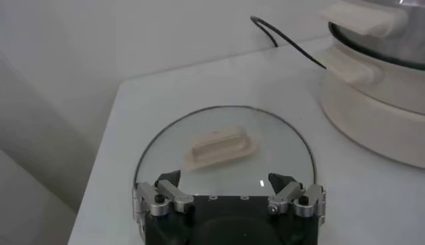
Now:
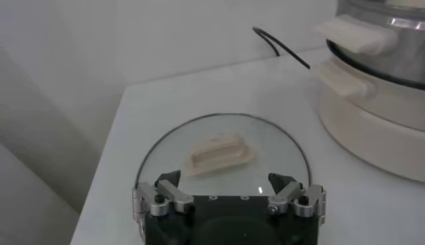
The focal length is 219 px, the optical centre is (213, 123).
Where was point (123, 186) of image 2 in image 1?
[121, 182]
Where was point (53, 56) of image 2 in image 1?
[44, 51]
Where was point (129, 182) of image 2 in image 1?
[128, 179]
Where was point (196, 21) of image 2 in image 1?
[192, 12]
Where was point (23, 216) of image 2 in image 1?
[18, 217]
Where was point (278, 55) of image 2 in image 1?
[276, 46]
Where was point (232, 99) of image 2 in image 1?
[231, 91]
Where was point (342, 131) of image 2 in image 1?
[346, 120]
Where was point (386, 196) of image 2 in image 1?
[393, 185]
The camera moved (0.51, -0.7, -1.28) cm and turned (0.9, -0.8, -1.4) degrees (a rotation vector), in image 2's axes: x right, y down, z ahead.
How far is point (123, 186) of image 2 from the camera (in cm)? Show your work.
Match in image 1: (121, 182)
Lens distortion: small
Corrected for the turn = (121, 182) rotated by (-0.9, 0.8, 1.4) degrees = (123, 183)
Shift in y = 183 - 186 = -3 px, too small to triangulate
Depth ≈ 36.3 cm
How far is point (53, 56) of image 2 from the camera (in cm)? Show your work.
Match in image 1: (44, 51)
Lens distortion: small
Corrected for the turn = (44, 51) rotated by (-0.9, 0.8, 1.4) degrees = (51, 52)
Shift in y = 52 - 56 = -4 px, too small to triangulate
Depth ≈ 53.8 cm
